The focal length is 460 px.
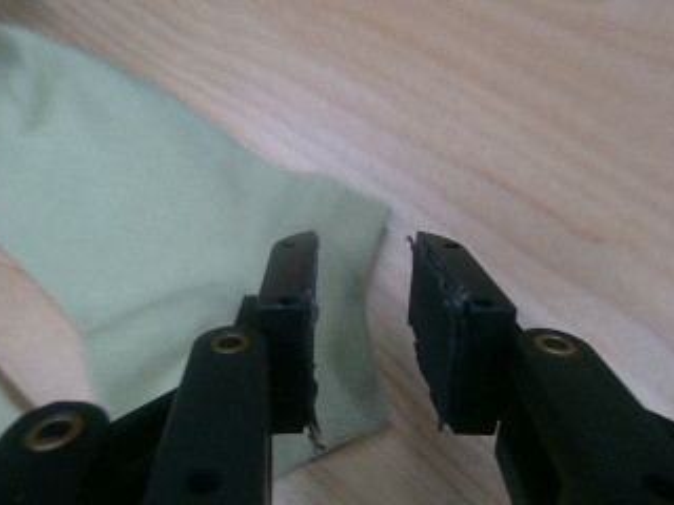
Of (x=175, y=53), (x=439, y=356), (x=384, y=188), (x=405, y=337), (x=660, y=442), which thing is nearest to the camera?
(x=660, y=442)

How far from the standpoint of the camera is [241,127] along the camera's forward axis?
0.157 m

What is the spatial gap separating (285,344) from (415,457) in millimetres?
63

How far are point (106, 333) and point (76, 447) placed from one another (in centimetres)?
6.6

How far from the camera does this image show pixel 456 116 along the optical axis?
0.158 metres

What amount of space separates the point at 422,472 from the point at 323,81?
0.130 m

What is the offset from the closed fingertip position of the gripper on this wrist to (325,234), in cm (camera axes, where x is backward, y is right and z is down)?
(-1.3, -0.8, -1.3)

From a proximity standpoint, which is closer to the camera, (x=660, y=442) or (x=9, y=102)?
(x=660, y=442)

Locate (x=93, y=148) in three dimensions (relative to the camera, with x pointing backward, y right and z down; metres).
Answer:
(-0.146, -0.080, -0.034)

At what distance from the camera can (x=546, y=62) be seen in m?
0.166

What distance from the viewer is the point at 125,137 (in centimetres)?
14.8

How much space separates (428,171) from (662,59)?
9.6 centimetres

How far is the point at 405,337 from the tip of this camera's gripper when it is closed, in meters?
0.023

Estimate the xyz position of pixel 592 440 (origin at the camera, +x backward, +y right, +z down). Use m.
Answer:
(-0.053, 0.029, 0.021)

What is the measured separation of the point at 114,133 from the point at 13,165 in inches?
1.34

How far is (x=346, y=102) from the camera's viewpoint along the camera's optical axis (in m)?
0.160

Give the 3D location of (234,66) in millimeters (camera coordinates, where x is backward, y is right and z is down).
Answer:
(-167, -38, -69)

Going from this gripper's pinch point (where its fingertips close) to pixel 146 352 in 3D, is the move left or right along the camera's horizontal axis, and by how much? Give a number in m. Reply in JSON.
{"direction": "left", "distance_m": 0.050}

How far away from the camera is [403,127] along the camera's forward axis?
15.6 centimetres

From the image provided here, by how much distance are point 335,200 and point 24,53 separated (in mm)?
131

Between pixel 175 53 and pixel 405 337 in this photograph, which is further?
pixel 175 53

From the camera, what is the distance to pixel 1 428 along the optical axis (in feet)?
0.388

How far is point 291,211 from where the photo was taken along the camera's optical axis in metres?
0.131

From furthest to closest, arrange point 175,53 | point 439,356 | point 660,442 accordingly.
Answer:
point 175,53
point 439,356
point 660,442

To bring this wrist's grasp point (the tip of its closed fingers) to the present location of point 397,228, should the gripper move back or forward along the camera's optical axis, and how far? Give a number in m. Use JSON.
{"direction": "forward", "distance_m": 0.028}

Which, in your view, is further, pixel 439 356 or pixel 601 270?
pixel 601 270

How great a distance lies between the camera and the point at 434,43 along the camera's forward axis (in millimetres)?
170
